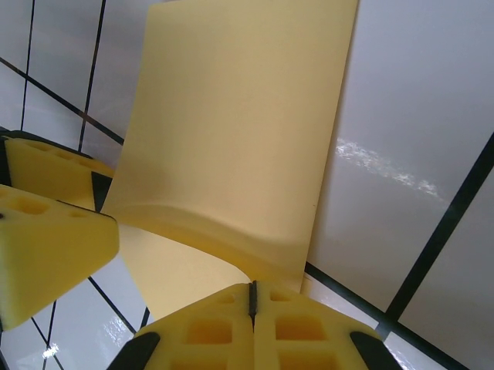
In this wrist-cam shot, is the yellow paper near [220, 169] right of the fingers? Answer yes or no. No.
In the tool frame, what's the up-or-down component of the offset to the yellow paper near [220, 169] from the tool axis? 0.023 meters up.
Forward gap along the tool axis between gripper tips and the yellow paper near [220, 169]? 0.048 meters.
